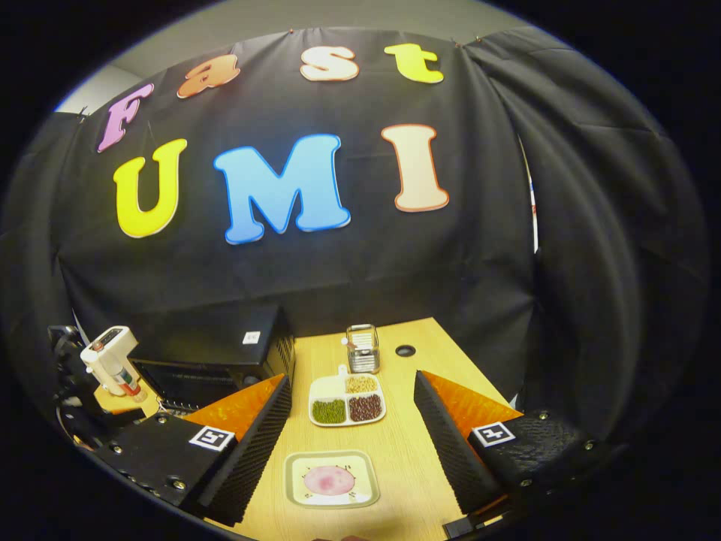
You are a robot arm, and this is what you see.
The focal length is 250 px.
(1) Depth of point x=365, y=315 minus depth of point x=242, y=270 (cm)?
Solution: 10.0
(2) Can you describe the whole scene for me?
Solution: A gripper with black and orange fingers reaches over a light wooden table holding a tray, a divided white dish of small grains or beans, and a metal rack-like item. A black oven-like appliance and a white device stand on the left. Behind them hangs a black curtain with colorful letters spelling "Fast UMI".
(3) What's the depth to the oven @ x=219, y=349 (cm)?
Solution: 36.7
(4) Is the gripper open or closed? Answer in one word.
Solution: Open
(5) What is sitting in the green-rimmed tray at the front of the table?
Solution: A pink, roundish item
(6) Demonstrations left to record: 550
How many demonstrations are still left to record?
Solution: There are 550 demonstrations left to record.
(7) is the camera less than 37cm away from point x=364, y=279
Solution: No
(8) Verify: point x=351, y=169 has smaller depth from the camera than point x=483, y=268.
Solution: Yes
